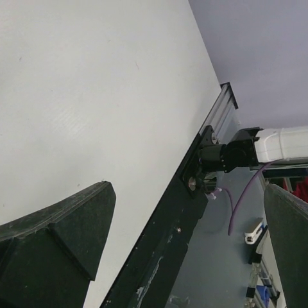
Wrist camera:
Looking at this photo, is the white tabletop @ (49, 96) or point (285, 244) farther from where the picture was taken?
The white tabletop @ (49, 96)
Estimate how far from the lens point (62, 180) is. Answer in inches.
About 14.6 in
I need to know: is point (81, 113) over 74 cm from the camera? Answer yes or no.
No
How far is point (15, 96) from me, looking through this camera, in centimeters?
About 33.5 cm
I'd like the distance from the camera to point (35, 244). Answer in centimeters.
About 8.5 cm
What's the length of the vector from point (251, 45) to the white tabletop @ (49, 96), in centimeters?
About 57.6 cm
